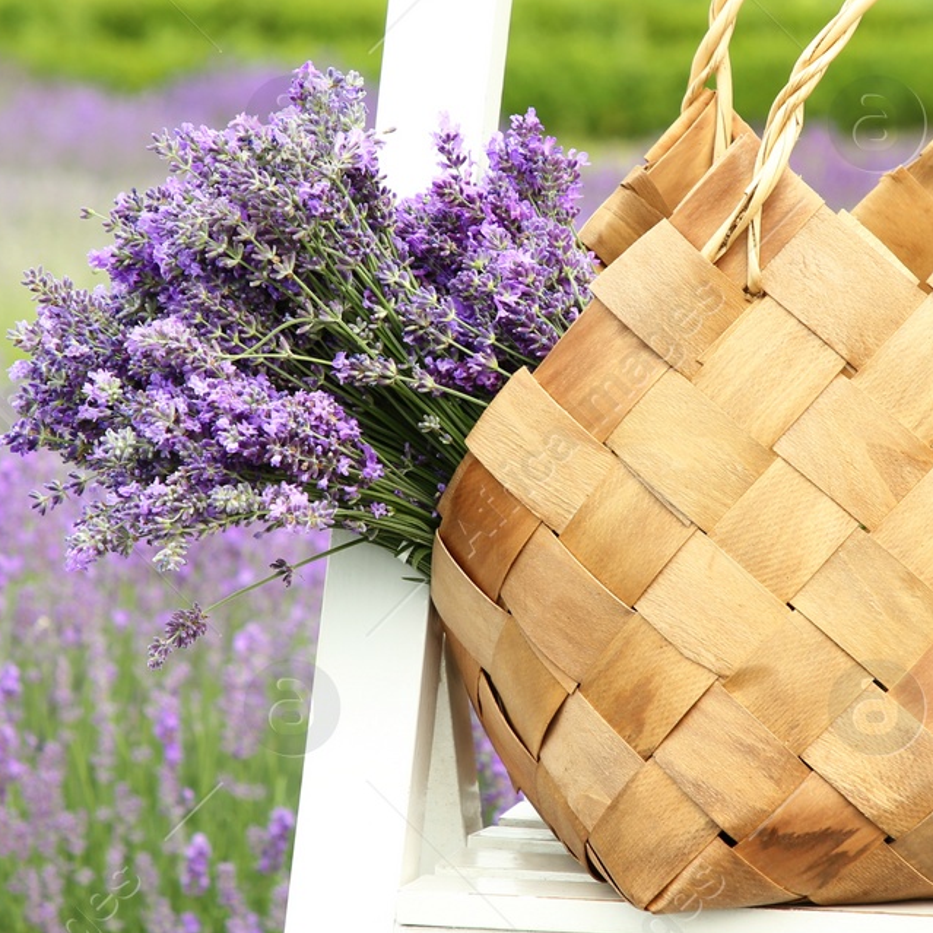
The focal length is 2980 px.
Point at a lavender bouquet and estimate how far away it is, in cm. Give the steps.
Location: (292, 332)
Endpoints: (40, 495), (581, 164)
Size in the image = sqrt((581 - 40)^2 + (495 - 164)^2) = 634 px
Actual size ≈ 25.6 cm
Depth = focal length * actual size / size in the image = 2980 * 25.6 / 634 = 120.3 cm
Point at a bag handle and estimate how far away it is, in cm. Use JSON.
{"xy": [841, 34], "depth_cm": 116.1}
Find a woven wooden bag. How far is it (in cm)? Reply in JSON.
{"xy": [888, 524], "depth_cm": 113.1}
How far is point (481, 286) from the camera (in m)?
1.196
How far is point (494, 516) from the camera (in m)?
1.173
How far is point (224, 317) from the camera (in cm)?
120.4
